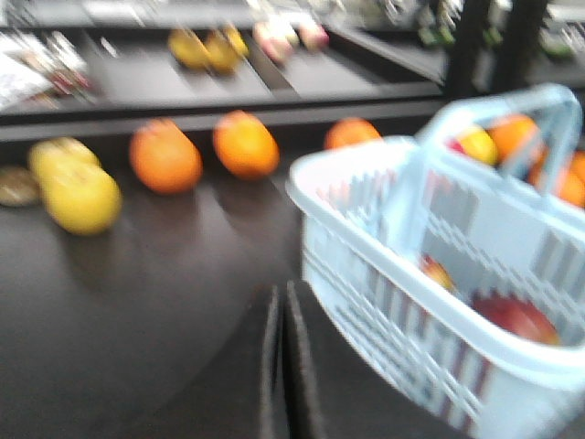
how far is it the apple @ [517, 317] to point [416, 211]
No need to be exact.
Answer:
17 cm
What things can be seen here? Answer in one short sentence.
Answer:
A pale blue plastic basket, orange and yellow fruit, red fruit and dark shelves are in view.
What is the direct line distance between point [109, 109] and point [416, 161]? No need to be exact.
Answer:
55 cm
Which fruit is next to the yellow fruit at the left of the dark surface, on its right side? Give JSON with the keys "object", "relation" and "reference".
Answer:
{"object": "orange round fruit", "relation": "next to", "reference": "yellow fruit"}
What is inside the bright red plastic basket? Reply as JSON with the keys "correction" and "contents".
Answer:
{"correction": "The plastic basket is pale blue, not bright red.", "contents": "red fruit"}
